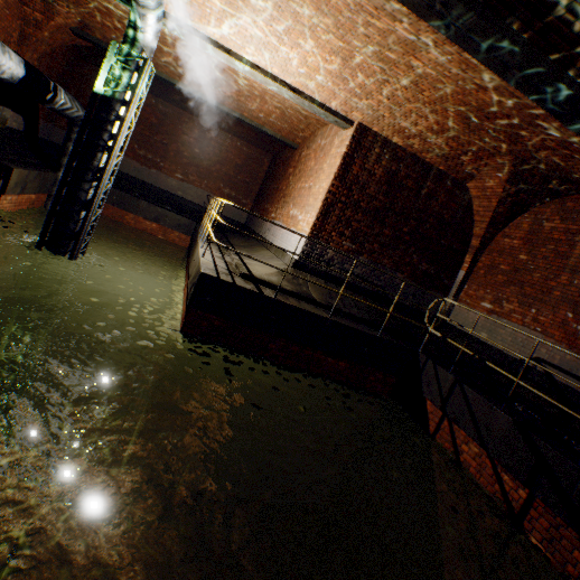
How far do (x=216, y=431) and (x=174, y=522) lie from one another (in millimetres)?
1736

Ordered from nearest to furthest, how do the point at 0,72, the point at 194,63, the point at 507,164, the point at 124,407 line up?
the point at 0,72 → the point at 507,164 → the point at 124,407 → the point at 194,63

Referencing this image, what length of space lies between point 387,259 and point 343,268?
133cm

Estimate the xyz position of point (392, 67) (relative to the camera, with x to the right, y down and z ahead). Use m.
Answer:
(1.88, -4.09, 6.30)

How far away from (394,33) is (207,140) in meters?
13.4

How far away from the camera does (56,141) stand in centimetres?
1541

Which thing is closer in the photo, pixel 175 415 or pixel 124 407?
pixel 175 415

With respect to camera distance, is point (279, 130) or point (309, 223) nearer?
point (309, 223)

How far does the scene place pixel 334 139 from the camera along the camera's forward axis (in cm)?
974

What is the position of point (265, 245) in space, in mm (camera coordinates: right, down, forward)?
(-821, -1545, 12160)

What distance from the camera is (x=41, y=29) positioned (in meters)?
10.2

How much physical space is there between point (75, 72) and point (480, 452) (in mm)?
19360

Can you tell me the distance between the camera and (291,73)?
7.69m

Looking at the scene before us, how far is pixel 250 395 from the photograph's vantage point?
24.1ft

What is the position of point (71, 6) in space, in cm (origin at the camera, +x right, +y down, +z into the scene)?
(-614, -797, 949)

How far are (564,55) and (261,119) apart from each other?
391 inches

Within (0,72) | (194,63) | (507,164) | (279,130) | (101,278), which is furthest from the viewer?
(101,278)

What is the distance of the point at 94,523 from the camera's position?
649 cm

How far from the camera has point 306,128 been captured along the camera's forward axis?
468 inches

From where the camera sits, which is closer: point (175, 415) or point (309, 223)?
point (175, 415)

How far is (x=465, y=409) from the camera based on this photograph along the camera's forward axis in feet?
21.5

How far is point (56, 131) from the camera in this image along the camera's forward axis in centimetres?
1531

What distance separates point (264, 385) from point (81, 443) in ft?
14.2
